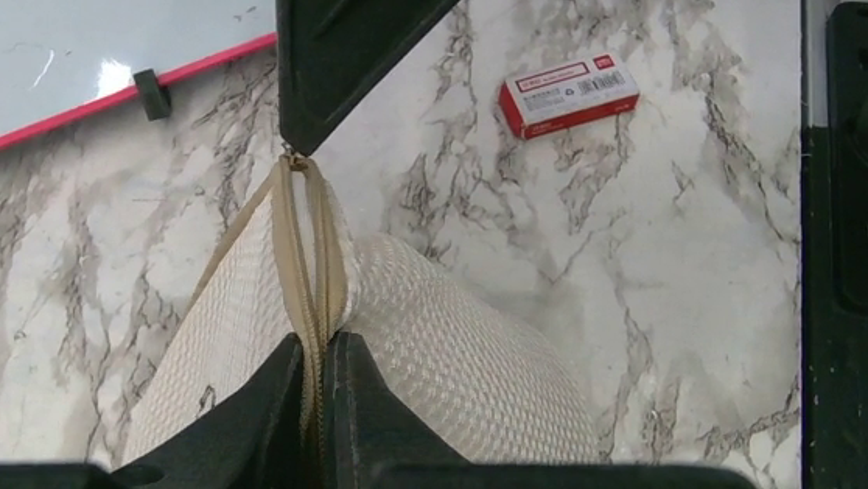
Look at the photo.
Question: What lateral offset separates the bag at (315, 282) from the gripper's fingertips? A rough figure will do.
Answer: left by 1 mm

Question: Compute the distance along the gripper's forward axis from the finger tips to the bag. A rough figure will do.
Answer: 13 mm

